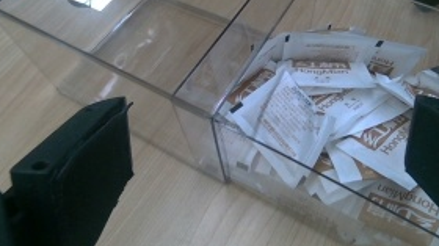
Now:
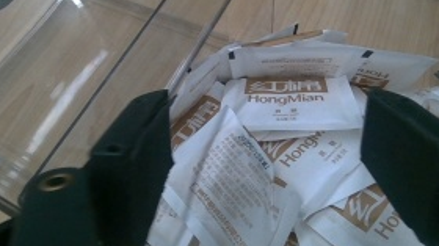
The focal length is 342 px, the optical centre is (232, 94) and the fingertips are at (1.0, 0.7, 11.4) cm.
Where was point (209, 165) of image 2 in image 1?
[271, 104]
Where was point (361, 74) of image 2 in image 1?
[374, 62]
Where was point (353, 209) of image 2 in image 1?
[366, 138]
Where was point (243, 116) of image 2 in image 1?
[294, 78]
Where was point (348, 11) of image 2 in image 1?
[368, 18]
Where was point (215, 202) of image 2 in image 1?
[275, 128]
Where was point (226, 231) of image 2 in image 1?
[282, 145]
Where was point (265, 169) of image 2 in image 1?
[310, 107]
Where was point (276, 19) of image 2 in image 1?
[315, 21]
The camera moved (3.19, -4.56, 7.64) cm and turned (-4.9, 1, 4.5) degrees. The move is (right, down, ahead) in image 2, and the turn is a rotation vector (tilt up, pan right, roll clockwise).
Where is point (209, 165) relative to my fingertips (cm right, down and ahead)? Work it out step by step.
Match in image 1: (271, 104)
Lens distortion: small
Corrected for the turn = (271, 104) rotated by (4.9, -1, -4.5) degrees = (265, 72)
Shift in y = 72 - 165 = -93 px
Pixels from centre = 72 - 94 = -22 px
Depth = (focal length * move down - pixels from centre * move ahead) / shift = (342 * (-4.56) - (-22) * 7.64) / (-93) = (-1559.52 - (-168.08)) / (-93) = -1391.44 / (-93) = 15.0 cm
Right of the camera = (x - centre x) * depth / focal length = (209 - 232) * 15.0 / 342 = -1.0 cm
Down from the camera = (y - centre y) * depth / focal length = (165 - 94) * 15.0 / 342 = 3.1 cm
Offset = (right, down, depth) - fingertips = (-1.0, 3.1, 15.0) - (1.0, 0.7, 11.4) = (-2.0, 2.4, 3.6) cm
Would the fingertips close on that exact spot? no
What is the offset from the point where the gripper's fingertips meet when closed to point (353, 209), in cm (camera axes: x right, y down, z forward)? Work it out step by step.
Match in image 1: (366, 138)
Lens distortion: small
Corrected for the turn = (366, 138) rotated by (4.9, -1, -4.5) degrees = (360, 98)
Shift in y = 98 - 209 = -111 px
Pixels from centre = 98 - 94 = 4 px
Depth = (focal length * move down - pixels from centre * move ahead) / shift = (342 * (-4.56) - 4 * 7.64) / (-111) = (-1559.52 - 30.56) / (-111) = -1590.08 / (-111) = 14.3 cm
Right of the camera = (x - centre x) * depth / focal length = (353 - 232) * 14.3 / 342 = 5.1 cm
Down from the camera = (y - centre y) * depth / focal length = (209 - 94) * 14.3 / 342 = 4.8 cm
Offset = (right, down, depth) - fingertips = (5.1, 4.8, 14.3) - (1.0, 0.7, 11.4) = (4.1, 4.1, 2.9) cm
Would the fingertips close on that exact spot? no
